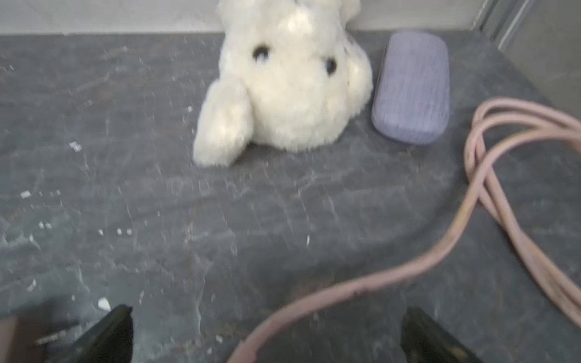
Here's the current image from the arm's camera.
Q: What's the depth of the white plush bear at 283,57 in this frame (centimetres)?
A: ~18.4 cm
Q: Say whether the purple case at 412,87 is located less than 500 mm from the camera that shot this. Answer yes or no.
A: yes
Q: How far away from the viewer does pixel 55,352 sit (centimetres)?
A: ~15.0 cm
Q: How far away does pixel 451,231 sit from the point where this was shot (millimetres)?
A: ~178 mm
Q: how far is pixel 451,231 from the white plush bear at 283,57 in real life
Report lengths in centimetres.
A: ~15.0 cm
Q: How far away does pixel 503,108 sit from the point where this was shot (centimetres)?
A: ~27.4 cm
